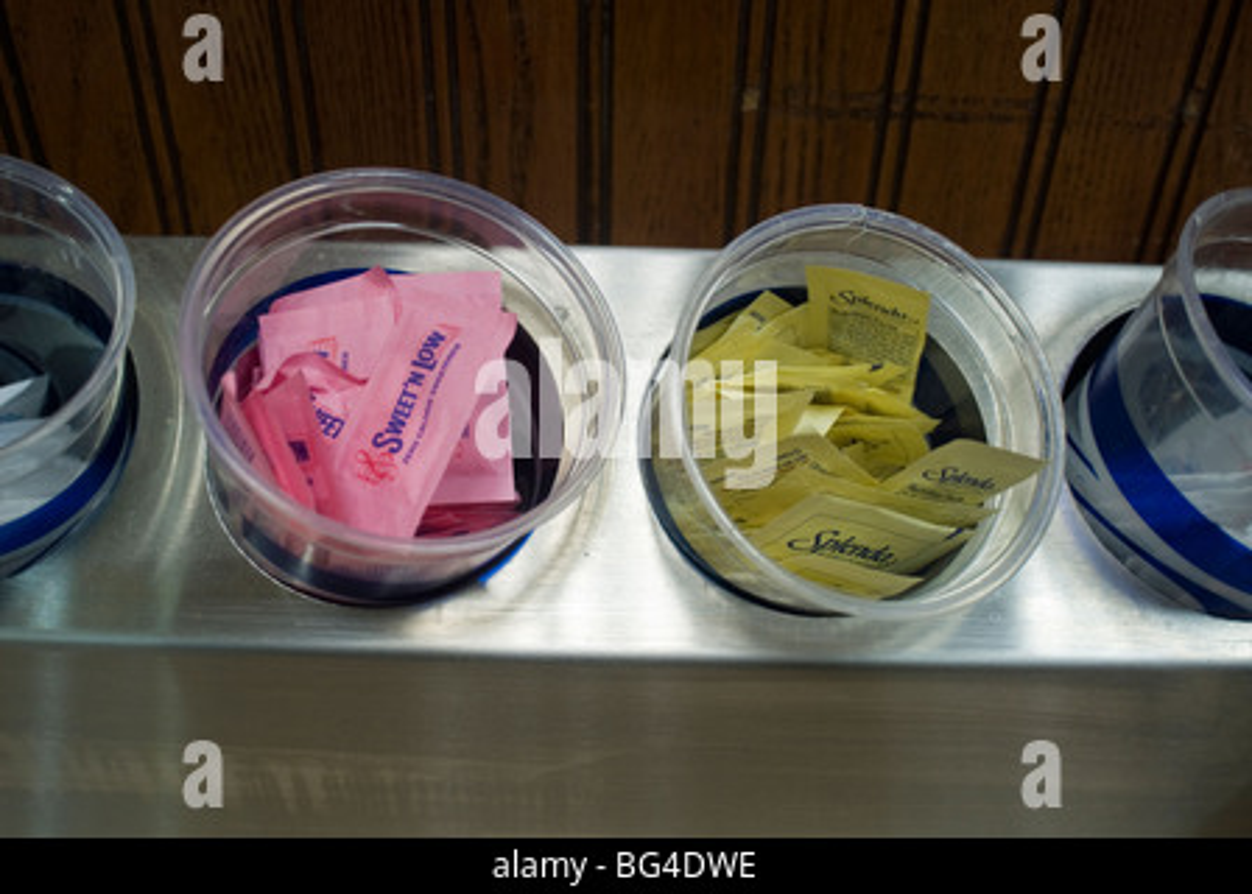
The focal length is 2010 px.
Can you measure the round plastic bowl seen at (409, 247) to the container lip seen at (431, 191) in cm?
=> 2.1 centimetres
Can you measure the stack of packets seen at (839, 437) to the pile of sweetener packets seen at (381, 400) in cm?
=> 12.0 centimetres
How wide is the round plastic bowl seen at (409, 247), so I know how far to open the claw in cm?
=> 11.2 centimetres
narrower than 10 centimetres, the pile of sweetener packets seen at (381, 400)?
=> yes
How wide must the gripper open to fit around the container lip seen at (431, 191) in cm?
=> 11.8 centimetres
